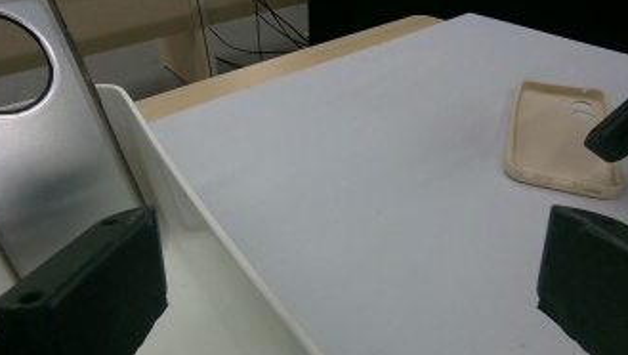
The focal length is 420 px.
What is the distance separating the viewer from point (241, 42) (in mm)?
2314

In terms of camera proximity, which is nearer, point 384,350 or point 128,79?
point 384,350

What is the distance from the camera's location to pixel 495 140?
371 mm

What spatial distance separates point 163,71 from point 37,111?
2.107 m

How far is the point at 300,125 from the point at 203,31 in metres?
1.462

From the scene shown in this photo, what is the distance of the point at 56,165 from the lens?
9.33 inches

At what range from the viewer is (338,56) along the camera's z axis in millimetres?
581

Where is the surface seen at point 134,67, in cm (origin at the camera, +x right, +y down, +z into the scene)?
(-95.0, -58.1, 221.9)

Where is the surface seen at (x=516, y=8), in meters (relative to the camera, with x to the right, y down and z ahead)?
(0.536, -0.447, 1.100)

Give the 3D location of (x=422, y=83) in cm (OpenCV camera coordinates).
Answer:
(12.2, -10.6, 46.7)

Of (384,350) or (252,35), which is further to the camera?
(252,35)

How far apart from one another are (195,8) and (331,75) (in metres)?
1.347

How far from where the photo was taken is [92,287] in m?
0.067

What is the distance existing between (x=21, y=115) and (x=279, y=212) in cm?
16.4

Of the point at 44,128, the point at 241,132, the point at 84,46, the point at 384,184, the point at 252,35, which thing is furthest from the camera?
the point at 252,35

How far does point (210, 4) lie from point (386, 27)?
119.3 cm

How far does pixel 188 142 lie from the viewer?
1.248 ft

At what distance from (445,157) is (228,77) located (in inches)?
12.38

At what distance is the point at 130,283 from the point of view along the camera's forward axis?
79 mm

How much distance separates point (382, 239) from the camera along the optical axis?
27.7 cm

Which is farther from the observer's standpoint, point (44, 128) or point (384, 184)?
point (384, 184)

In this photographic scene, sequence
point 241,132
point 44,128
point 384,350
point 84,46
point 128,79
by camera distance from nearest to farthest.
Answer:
point 384,350 → point 44,128 → point 241,132 → point 84,46 → point 128,79

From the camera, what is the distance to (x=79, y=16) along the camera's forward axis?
142.8 centimetres
